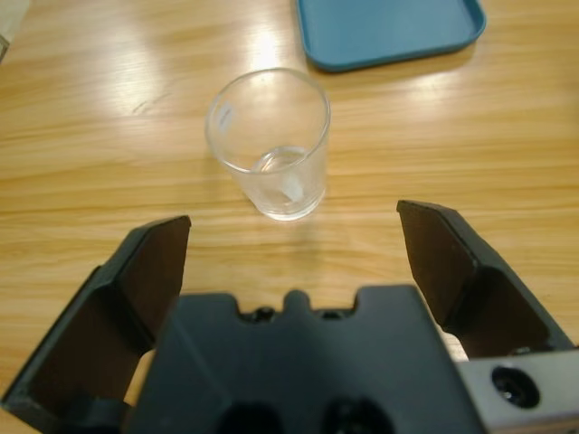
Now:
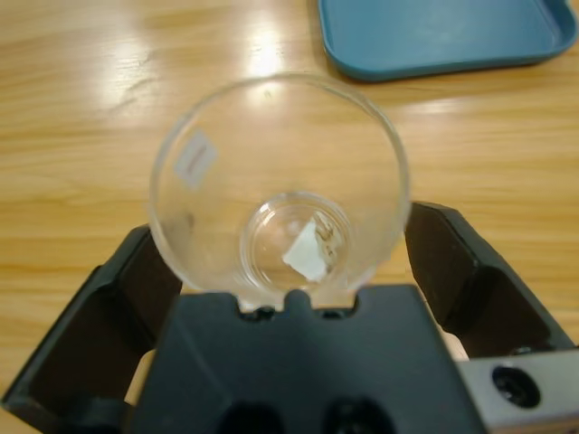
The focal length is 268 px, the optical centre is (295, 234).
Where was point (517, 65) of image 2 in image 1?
[444, 52]
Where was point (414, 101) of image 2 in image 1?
[370, 84]
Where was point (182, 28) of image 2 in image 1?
[193, 40]
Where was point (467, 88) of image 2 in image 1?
[407, 72]
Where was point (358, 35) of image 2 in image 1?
[328, 39]
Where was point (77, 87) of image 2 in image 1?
[114, 89]
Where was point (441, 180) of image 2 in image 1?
[390, 137]
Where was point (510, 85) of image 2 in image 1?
[439, 67]
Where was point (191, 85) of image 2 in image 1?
[205, 83]
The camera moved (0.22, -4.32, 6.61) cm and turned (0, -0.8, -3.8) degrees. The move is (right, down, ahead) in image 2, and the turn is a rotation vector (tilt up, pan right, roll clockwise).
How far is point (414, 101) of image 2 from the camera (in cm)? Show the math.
Match in image 1: (370, 84)
Lens distortion: small
With the camera's turn undone = (370, 84) rotated by (0, 0.8, 3.8) degrees = (384, 89)
Shift in x = 384 - 414 = -30 px
Pixels from centre = 384 - 295 = 89 px
Depth = (focal length * move right - pixels from centre * move ahead) / shift = (268 * 0.22 - 89 * 6.61) / (-30) = (58.96 - 588.29) / (-30) = -529.33 / (-30) = 17.6 cm
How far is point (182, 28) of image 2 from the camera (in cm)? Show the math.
Match in image 1: (193, 40)
Lens distortion: small
With the camera's turn undone = (193, 40) rotated by (0, 0.8, 3.8) degrees = (210, 35)
Shift in x = 210 - 182 = 28 px
Pixels from centre = 210 - 295 = -85 px
Depth = (focal length * move right - pixels from centre * move ahead) / shift = (268 * 0.22 - (-85) * 6.61) / 28 = (58.96 - (-561.85)) / 28 = 620.81 / 28 = 22.2 cm
